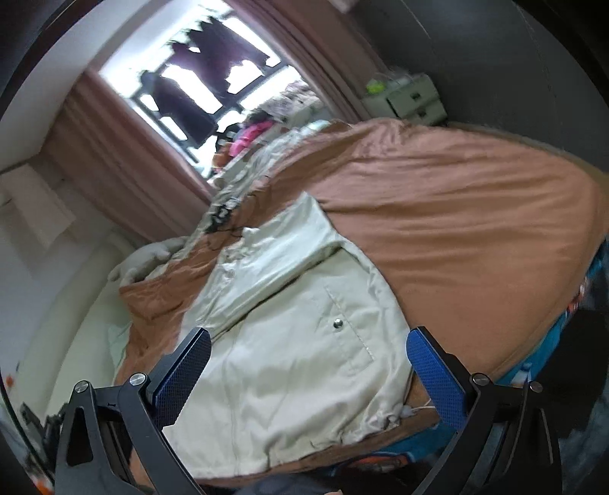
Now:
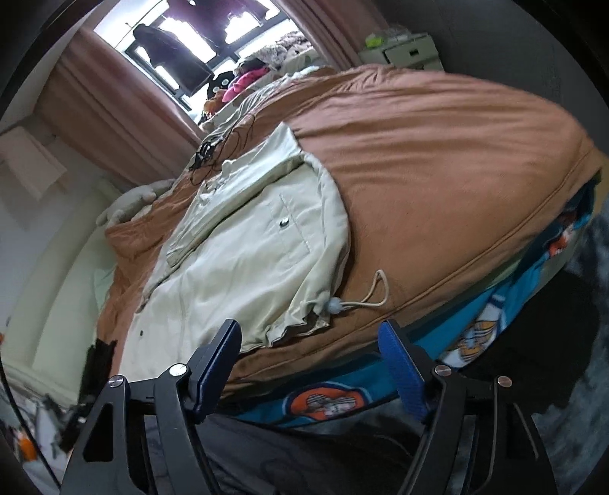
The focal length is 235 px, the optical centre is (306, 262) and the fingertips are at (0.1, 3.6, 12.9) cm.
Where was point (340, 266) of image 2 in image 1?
[409, 379]
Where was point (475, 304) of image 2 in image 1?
[511, 374]
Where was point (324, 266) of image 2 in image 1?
[396, 383]
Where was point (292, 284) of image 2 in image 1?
[363, 395]
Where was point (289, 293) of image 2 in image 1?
[361, 403]
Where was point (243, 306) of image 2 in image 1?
[314, 414]
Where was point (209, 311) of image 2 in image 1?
[269, 410]
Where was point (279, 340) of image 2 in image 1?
[356, 442]
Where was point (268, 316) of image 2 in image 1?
[342, 423]
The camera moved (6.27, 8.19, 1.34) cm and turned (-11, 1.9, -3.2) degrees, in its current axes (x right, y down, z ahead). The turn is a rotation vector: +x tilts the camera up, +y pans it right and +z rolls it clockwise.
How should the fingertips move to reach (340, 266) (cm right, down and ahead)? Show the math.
Match in image 1: (409, 379)
Lens distortion: too large to triangulate
Depth by eye ≈ 21.6 cm
Right of the camera = (x − centre x) × depth ÷ focal length = (340 − 306) × 21.6 ÷ 235 = 3.1 cm
Down from the camera = (y − centre y) × depth ÷ focal length = (266 − 262) × 21.6 ÷ 235 = 0.4 cm
From the fingertips = (right, down, depth) − fingertips = (3.1, 0.4, 21.6) − (0.1, 3.6, 12.9) = (3.0, -3.2, 8.7) cm
If I closed now, would that point be between the fingertips? no
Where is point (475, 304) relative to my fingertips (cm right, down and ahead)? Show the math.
Match in image 1: (511, 374)
Lens distortion: too large to triangulate
Depth by eye ≈ 22.6 cm
Right of the camera ≈ 20.5 cm
Down from the camera ≈ 5.1 cm
From the fingertips = (right, down, depth) − fingertips = (20.5, 5.1, 22.6) − (0.1, 3.6, 12.9) = (20.4, 1.5, 9.7) cm
If I closed now, would that point be between the fingertips? no
